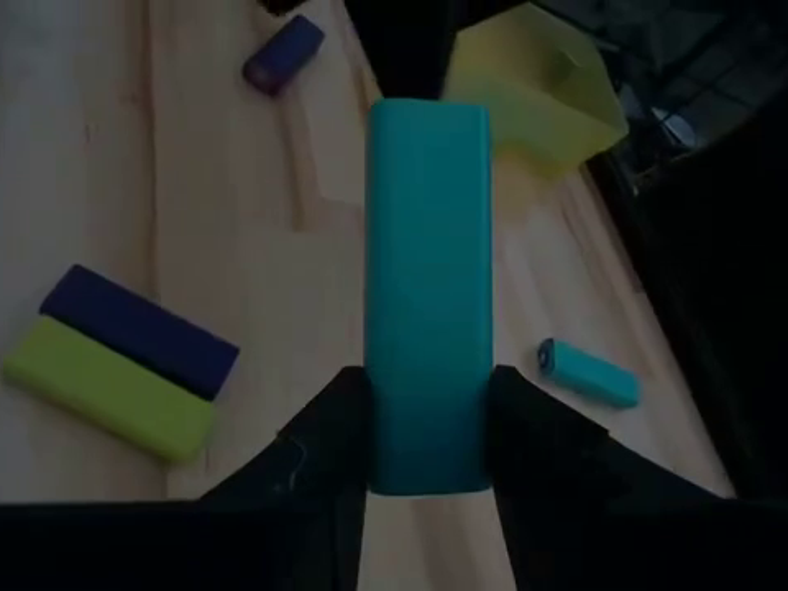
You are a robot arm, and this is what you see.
Prompt: Is the cyan block at <424, 281>'s width under 6 cm?
Response: yep

Prompt: The purple block at <142, 330> — how wide is it in reality?
Response: 2.4 cm

Prompt: How much does the cyan block at <424, 281> measure along its longest side?
Response: 7.3 cm

Prompt: What's the straight distance from the yellow-green block at <105, 389> over to the cyan block at <424, 281>?
Response: 15.2 cm

Prompt: i need the depth for the yellow-green block at <105, 389>
Response: 19.8 cm

Prompt: Need to know how long the purple block at <142, 330> is before moving on.
Response: 7.4 cm

